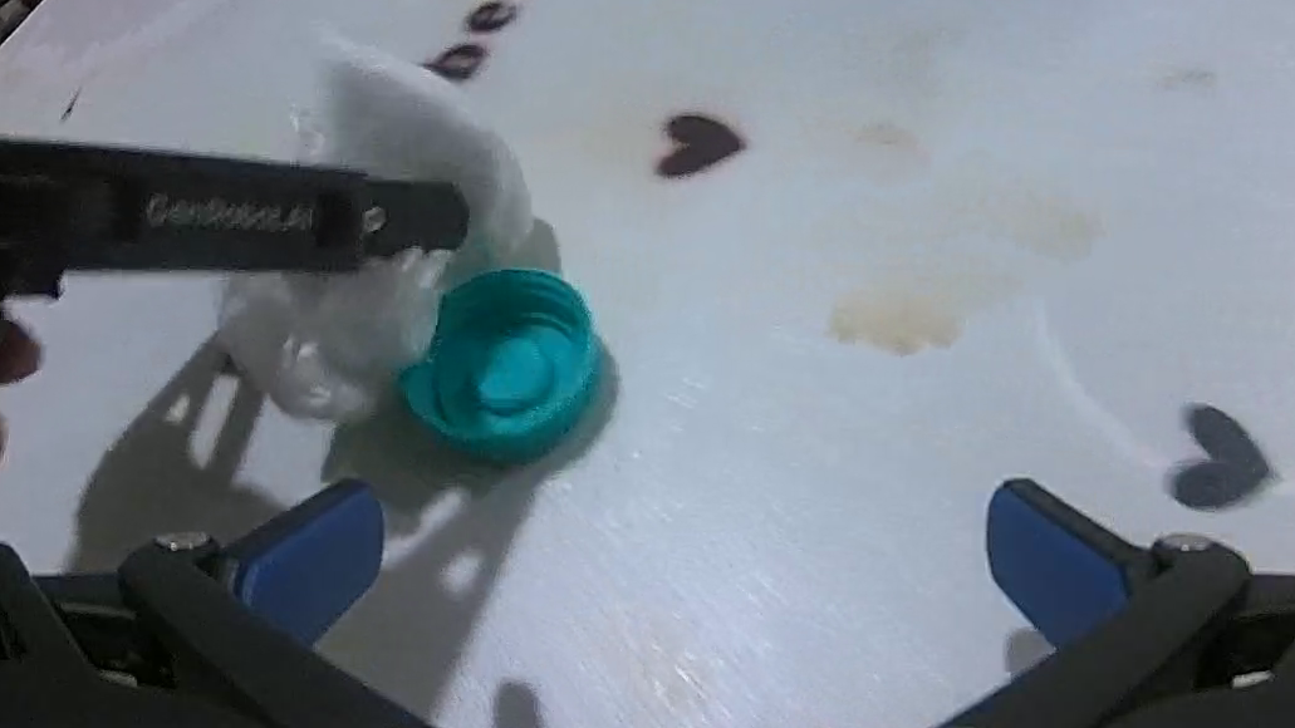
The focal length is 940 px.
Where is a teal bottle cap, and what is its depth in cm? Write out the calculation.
Pixel: (503, 367)
Endpoints: (461, 451), (561, 277)
Size in the image = sqrt((561 - 461)^2 + (451 - 277)^2) = 201 px
True size ≈ 5.1 cm
Distance from the camera = focal length * true size / size in the image = 940 * 5.1 / 201 = 23.9 cm
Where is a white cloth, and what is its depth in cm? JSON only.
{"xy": [426, 144], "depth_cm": 20.8}
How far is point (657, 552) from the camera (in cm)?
20.5
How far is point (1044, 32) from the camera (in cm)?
29.4
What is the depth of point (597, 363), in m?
0.23
